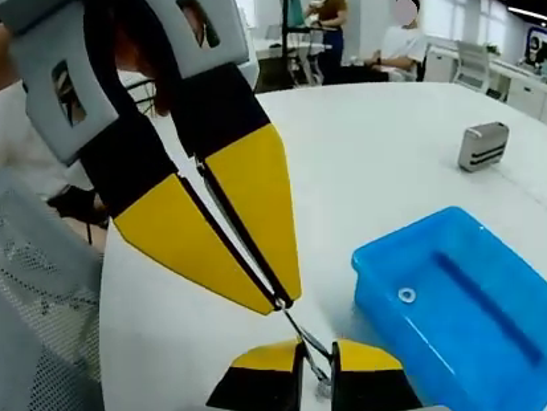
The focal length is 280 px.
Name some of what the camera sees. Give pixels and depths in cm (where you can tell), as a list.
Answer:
- bench (417,150): 41.2 cm
- tweezers (301,333)
- blue container (490,330): 16.0 cm

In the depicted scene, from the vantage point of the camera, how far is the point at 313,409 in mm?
149

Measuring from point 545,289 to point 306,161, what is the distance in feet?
1.108

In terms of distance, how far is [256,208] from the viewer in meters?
0.077

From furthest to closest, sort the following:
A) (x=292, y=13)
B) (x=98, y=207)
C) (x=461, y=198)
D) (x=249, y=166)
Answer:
(x=292, y=13), (x=98, y=207), (x=461, y=198), (x=249, y=166)

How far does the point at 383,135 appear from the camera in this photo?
45.7cm

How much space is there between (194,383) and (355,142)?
16.12 inches

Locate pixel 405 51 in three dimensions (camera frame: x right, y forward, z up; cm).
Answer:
(93.2, 165.8, 114.4)

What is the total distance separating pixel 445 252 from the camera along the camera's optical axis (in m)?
0.225

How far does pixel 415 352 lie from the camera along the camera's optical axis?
14.1cm

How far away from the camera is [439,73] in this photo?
228.3 cm

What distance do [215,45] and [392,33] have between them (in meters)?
2.312

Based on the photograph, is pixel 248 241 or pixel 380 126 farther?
pixel 380 126

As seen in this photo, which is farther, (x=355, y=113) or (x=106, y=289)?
(x=355, y=113)

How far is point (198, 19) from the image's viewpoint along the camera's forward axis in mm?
73

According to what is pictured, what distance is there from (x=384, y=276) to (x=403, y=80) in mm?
1925

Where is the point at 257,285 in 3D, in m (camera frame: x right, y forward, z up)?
(-0.005, 0.078, -0.023)

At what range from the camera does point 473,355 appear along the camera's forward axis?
5.89 inches
